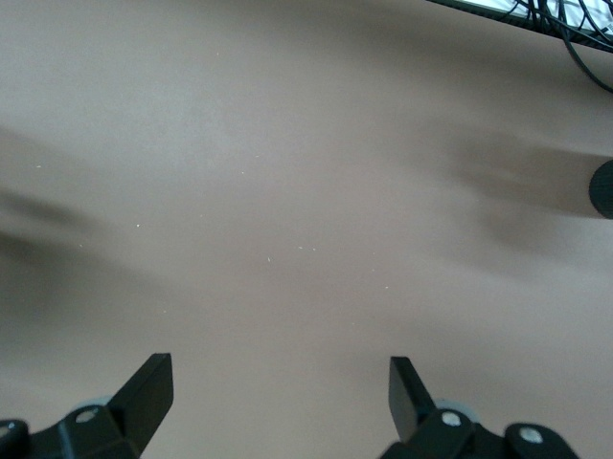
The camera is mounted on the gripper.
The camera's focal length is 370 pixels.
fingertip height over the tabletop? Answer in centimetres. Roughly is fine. Roughly 43 centimeters.
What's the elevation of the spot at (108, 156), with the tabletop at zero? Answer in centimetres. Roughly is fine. Roughly 0 centimeters.
